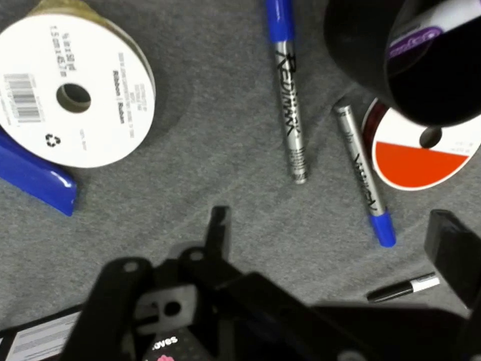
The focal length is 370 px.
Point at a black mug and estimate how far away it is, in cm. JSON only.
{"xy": [459, 75], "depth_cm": 23.4}
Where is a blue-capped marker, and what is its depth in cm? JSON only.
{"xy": [364, 170], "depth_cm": 32.8}
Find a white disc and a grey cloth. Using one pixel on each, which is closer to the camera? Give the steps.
White disc: at (99, 108), depth ≈ 25.0 cm
Grey cloth: at (194, 150), depth ≈ 30.4 cm
Depths: 25.0 < 30.4
Closer: white disc
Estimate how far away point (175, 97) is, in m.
0.278
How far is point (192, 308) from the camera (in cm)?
11.5
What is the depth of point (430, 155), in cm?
32.5
